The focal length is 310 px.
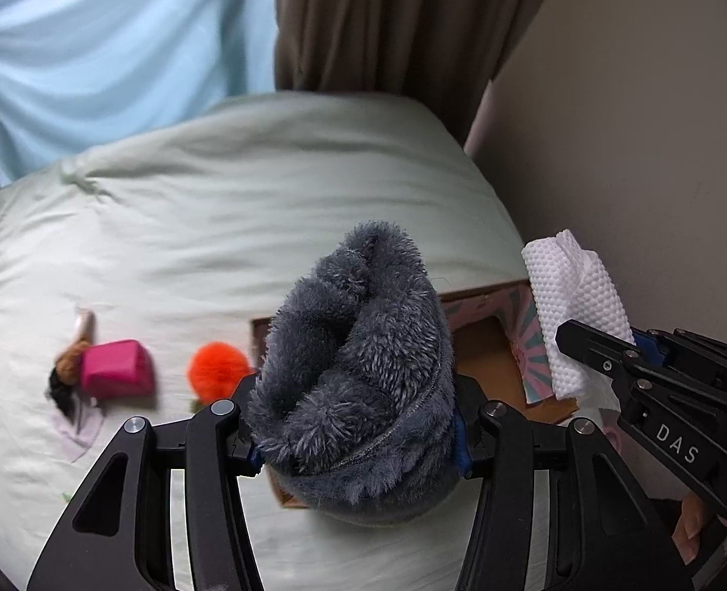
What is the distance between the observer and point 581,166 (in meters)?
0.474

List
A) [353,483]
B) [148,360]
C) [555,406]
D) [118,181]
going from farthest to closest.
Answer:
[118,181] > [148,360] > [555,406] > [353,483]

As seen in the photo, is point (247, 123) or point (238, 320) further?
point (247, 123)

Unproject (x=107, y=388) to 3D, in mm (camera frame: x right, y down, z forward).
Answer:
(-322, 124, 280)

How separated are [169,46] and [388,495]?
0.958 m

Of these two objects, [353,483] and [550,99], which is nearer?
[353,483]

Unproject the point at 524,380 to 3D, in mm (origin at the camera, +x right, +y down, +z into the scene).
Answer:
(203, 109, 344)

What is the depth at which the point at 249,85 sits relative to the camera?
0.699 metres

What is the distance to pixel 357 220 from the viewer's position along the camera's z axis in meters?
0.452

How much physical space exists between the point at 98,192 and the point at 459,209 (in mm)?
701

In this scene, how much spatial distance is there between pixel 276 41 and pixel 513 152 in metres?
0.626

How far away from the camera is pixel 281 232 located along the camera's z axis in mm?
433

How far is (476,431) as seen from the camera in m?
0.074

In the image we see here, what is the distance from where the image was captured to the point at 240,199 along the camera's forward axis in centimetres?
45.2

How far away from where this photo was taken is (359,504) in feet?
0.228

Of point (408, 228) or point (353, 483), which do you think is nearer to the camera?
point (353, 483)

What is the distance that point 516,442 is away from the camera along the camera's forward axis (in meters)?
0.063

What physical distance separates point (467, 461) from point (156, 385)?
1.308ft

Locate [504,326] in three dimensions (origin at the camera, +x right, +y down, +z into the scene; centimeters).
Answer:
(18.5, 4.3, 37.8)

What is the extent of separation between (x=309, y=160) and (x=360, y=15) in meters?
0.364

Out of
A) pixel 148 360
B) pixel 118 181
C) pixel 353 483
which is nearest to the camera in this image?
pixel 353 483

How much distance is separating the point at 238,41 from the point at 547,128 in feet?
2.645

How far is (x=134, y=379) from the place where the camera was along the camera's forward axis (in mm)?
287
